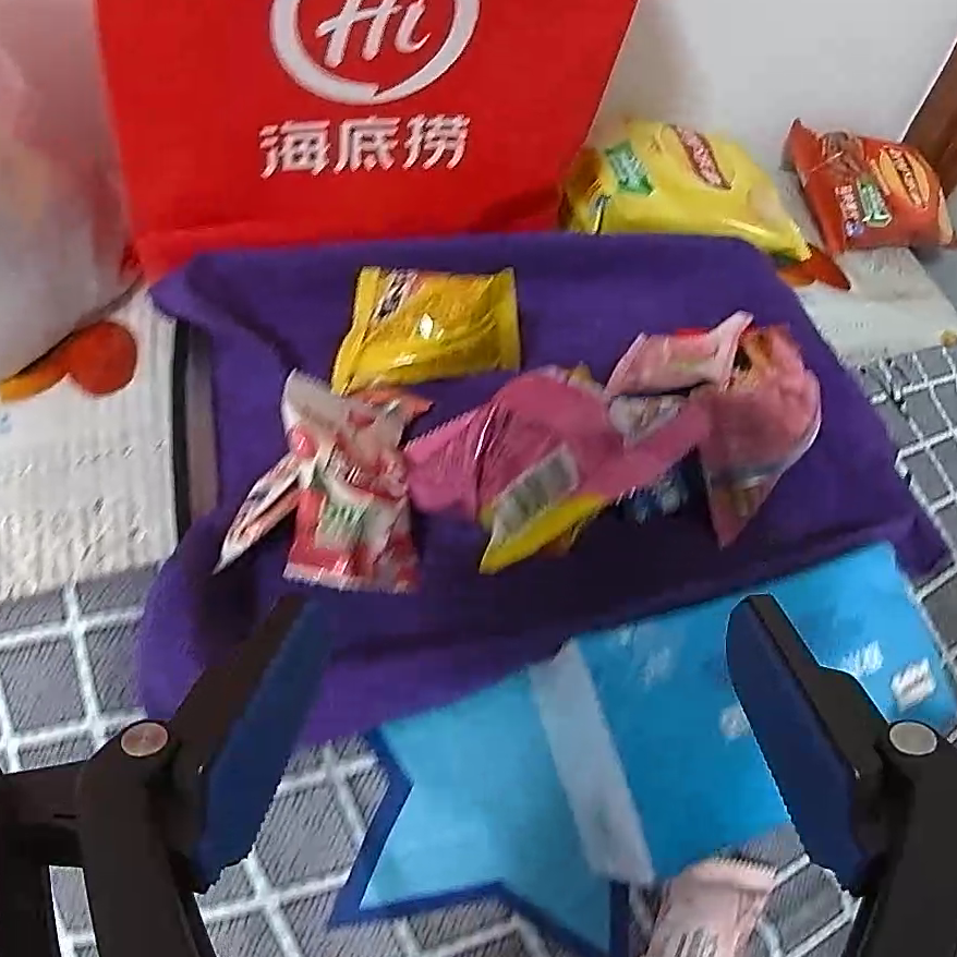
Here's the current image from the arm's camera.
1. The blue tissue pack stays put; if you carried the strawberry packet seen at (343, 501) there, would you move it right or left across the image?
Right
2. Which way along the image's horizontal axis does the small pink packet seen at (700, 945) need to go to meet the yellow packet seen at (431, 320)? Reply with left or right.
Left
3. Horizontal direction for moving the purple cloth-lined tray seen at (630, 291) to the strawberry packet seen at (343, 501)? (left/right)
Left
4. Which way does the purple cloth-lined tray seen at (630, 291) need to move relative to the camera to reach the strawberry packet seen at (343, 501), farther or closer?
Closer
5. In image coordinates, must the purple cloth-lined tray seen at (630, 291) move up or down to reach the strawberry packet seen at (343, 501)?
Down
